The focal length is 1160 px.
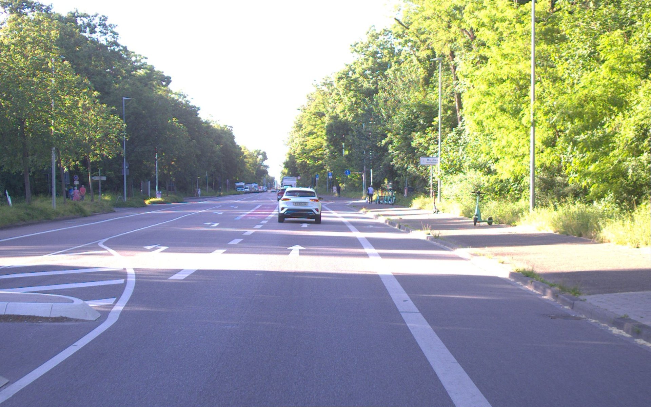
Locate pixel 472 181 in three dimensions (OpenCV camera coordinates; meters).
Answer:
(7.71, -0.89, 60.02)

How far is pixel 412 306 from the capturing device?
15067 mm

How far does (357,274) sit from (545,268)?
3.24 metres

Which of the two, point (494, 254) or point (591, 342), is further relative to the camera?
point (494, 254)

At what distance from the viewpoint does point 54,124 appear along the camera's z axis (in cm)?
5421

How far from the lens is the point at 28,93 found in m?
46.5

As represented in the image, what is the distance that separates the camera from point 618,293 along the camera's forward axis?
15.6 metres

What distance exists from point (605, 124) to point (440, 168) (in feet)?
148

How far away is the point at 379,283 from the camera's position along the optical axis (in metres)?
18.6

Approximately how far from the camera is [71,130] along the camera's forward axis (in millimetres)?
59467

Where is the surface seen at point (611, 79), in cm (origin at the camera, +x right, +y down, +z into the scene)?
(802, -332, 3229)

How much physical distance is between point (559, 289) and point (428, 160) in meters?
55.4

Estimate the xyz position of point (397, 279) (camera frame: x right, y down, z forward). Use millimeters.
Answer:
(1218, 1311, 19051)

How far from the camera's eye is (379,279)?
63.2 ft

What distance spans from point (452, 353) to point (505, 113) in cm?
3358

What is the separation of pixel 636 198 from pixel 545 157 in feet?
31.8

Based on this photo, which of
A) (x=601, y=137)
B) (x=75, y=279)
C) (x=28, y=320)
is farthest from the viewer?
(x=601, y=137)

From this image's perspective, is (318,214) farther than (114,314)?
Yes

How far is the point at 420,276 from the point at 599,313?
6.04 metres

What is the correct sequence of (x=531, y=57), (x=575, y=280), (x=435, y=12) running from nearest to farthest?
(x=575, y=280) < (x=531, y=57) < (x=435, y=12)

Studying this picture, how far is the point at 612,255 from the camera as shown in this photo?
22.8 meters

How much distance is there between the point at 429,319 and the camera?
44.6 ft

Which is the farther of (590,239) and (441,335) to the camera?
(590,239)
